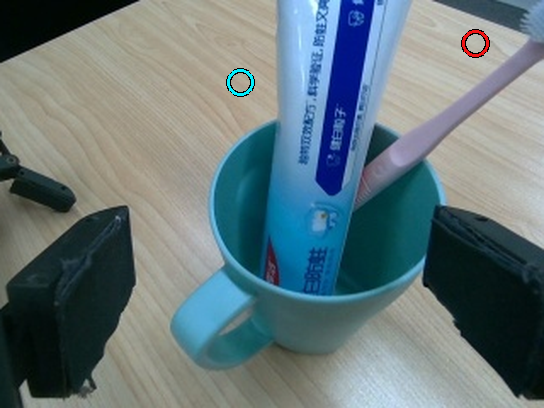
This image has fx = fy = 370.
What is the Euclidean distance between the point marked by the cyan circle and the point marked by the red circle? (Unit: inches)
~8.8 in

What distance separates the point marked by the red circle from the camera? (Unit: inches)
~14.1 in

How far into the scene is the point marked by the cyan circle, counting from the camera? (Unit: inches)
~13.4 in

